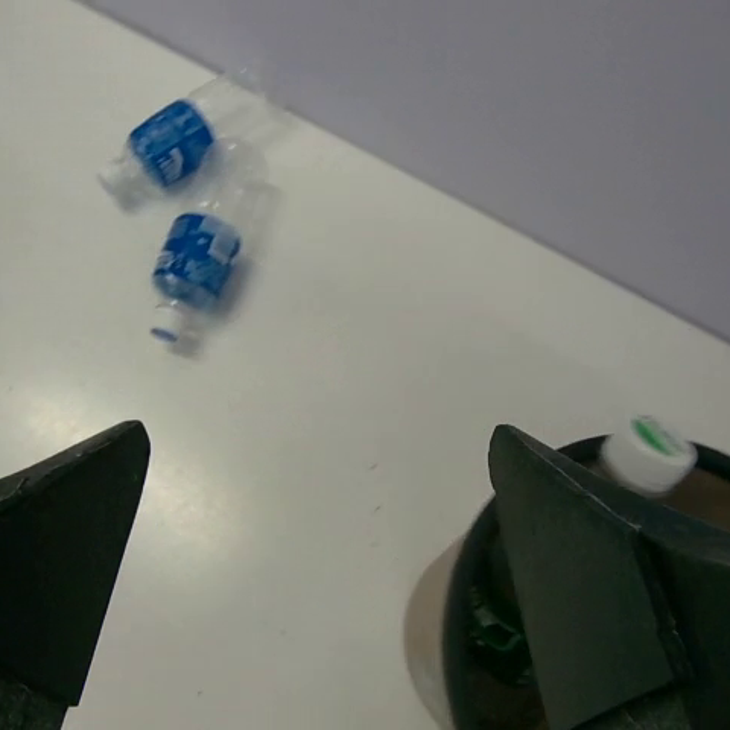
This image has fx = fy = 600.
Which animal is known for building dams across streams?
The beaver
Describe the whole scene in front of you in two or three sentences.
Two clear plastic bottles with blue labels lie on their sides on a pale, shiny surface, near a greyish-lavender vertical panel. At the lower right is a round container with a dark rim, with a white cap with a green mark and something shiny and green visible at it. Your two dark gripper fingers reach in from the left and right edges.
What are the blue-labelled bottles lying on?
They are lying on a pale, shiny flat surface.
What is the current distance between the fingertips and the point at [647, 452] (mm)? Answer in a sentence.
The straight-line distance between the gripper tips and the point at [647, 452] is 173 mm.
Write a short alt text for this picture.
Two blue-labelled bottles near a dark-rimmed container
